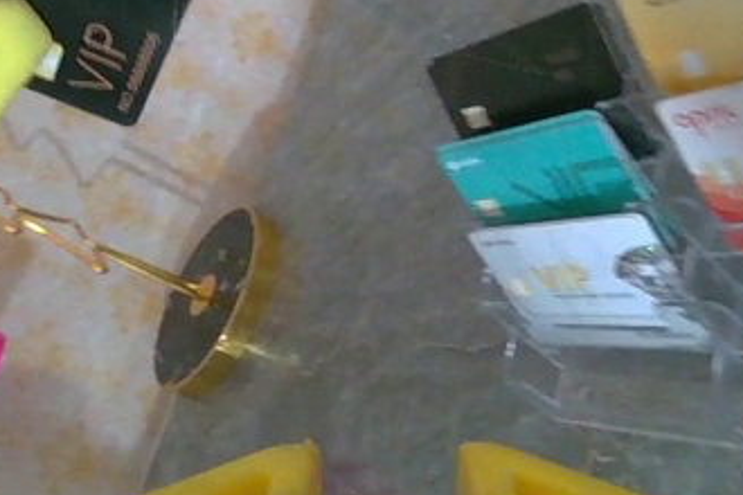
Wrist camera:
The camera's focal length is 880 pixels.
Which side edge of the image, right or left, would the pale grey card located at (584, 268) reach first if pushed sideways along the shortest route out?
right
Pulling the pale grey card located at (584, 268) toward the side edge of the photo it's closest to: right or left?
right
